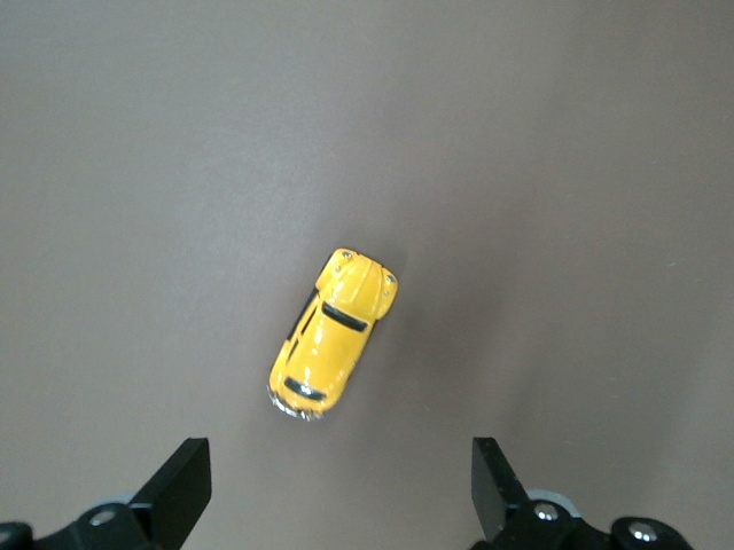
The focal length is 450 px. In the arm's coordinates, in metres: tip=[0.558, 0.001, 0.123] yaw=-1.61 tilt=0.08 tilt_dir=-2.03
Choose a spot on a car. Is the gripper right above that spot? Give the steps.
Car: at (356, 289)
Spot straight below the gripper: (340, 366)
Gap right in the image ≈ 0.010 m
Gap up in the image ≈ 0.044 m
Image right, in the arm's axes = (cos(yaw), sin(yaw)) = (cos(-1.61), sin(-1.61)) = (-0.039, -0.999)
Image up, in the arm's axes = (-sin(yaw), cos(yaw)) = (0.999, -0.039)
Move = gap right × image right + gap up × image up = 0.010 × (-0.039, -0.999) + 0.044 × (0.999, -0.039) = (0.044, -0.012) m
Goal = tip + move = (0.558, 0.001) + (0.044, -0.012) = (0.602, -0.011) m
Distance to move = √(0.044² + (-0.012)²) = 0.046 m
Lined up (within 0.02 m)? 0.046 ≥ 0.02, so no
